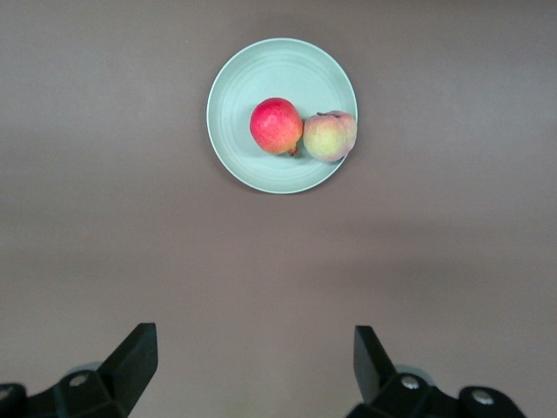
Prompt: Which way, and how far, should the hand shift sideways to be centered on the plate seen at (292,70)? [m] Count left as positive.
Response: -0.033

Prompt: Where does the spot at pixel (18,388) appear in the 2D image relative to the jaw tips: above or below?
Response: Below

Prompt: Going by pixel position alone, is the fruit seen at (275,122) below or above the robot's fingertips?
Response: Above

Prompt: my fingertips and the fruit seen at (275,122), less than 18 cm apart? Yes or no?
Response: No

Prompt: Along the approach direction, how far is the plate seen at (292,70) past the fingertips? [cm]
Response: 37.5

